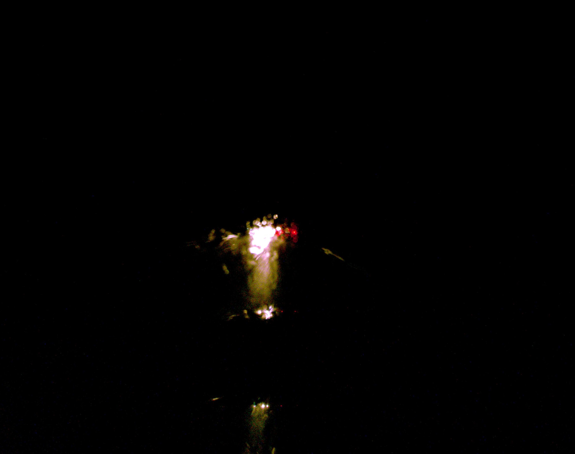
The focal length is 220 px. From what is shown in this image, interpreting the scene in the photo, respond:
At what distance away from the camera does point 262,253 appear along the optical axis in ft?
40.8

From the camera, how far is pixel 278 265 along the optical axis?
27.8ft

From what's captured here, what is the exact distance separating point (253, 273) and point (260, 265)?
56.0 inches

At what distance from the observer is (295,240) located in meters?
23.2

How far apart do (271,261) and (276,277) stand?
260 cm

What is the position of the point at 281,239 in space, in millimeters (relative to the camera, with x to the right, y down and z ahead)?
(-1115, 1430, 23369)

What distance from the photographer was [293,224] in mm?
23361

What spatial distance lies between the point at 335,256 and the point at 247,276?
15.7 feet

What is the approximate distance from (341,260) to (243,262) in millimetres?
4231

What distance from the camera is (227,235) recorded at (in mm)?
40267

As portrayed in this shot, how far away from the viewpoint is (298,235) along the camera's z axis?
23.5 m

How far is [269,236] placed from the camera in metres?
32.6

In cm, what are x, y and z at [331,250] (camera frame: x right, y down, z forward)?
(225, 140, 1216)

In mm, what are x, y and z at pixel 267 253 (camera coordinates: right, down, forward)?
(-1374, 1576, 12143)

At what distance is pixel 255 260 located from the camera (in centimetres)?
988

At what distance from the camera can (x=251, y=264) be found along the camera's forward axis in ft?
28.5
